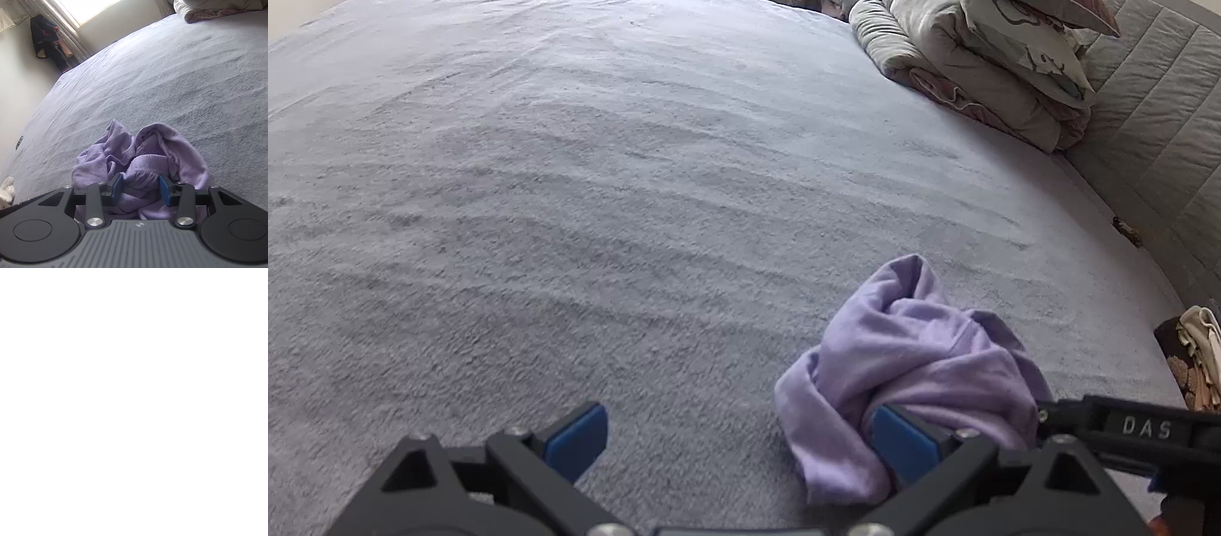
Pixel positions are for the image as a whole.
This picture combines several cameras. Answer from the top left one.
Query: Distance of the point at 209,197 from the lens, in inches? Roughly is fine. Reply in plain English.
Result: From the viewpoint of this photo, the point at 209,197 is 3 in away.
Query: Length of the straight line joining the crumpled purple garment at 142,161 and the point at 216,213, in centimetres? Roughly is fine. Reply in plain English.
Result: The real-world distance between the crumpled purple garment at 142,161 and the point at 216,213 is approximately 9 cm.
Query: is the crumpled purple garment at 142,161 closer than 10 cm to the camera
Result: no
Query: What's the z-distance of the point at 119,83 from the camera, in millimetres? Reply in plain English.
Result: The point at 119,83 appears at a camera distance of 465 mm.
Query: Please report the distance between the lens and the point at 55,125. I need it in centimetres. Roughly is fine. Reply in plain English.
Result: Seen from the camera, the point at 55,125 lies at a depth of 58 cm.
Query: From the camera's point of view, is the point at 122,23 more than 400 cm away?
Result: no
